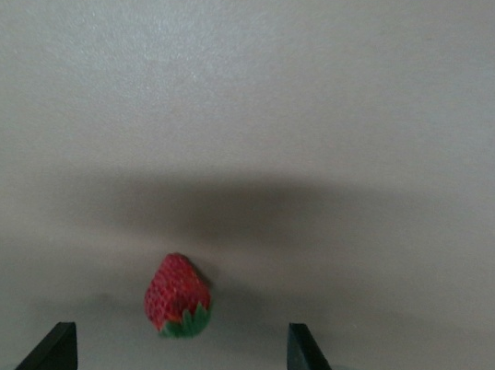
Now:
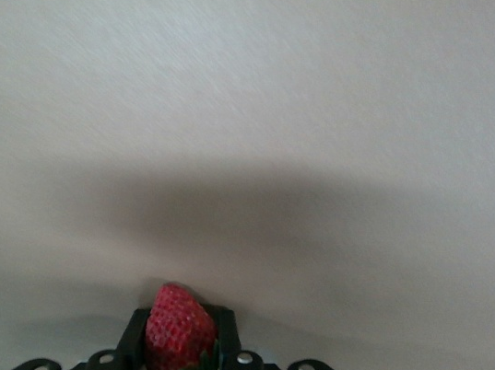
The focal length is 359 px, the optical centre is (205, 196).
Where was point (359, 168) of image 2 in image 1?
[319, 136]
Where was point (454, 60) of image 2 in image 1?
[390, 40]
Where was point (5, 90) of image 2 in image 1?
[20, 90]
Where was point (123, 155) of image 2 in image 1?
[121, 138]
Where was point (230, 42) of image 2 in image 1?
[204, 38]
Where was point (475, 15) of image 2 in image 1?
[402, 2]
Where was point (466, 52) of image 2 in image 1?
[399, 33]
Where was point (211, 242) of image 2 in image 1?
[200, 207]
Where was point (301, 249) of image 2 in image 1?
[277, 208]
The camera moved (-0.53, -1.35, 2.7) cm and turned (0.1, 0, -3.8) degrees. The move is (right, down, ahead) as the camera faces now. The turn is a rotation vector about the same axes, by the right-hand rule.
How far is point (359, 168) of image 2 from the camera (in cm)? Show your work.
Match in image 1: (319, 136)
Lens distortion: small
Corrected for the turn = (319, 136) rotated by (-0.1, 0, 3.8) degrees = (323, 144)
Shift in x = 323 − 359 = -36 px
Pixels from centre = 323 − 205 = 118 px
Depth = (focal length × move right − pixels from centre × move ahead) / shift = (359 × (-0.53) − 118 × 2.7) / (-36) = (-190.27 − 318.6) / (-36) = -508.87 / (-36) = 14.1 cm
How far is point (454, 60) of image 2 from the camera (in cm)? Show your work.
Match in image 1: (390, 40)
Lens distortion: small
Corrected for the turn = (390, 40) rotated by (-0.1, 0, 3.8) degrees = (400, 53)
Shift in x = 400 − 454 = -54 px
Pixels from centre = 400 − 205 = 195 px
Depth = (focal length × move right − pixels from centre × move ahead) / shift = (359 × (-0.53) − 195 × 2.7) / (-54) = (-190.27 − 526.5) / (-54) = -716.77 / (-54) = 13.3 cm
